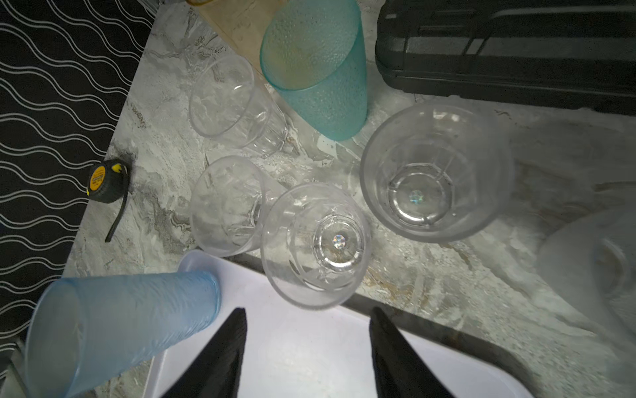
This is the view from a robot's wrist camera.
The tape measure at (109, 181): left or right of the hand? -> Left
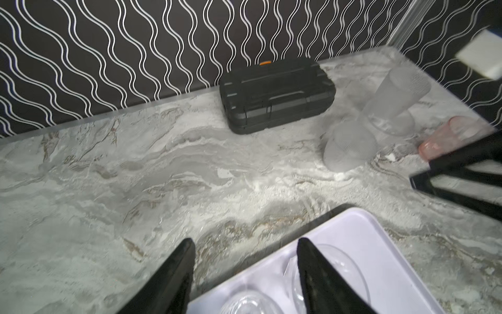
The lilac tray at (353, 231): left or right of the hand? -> Right
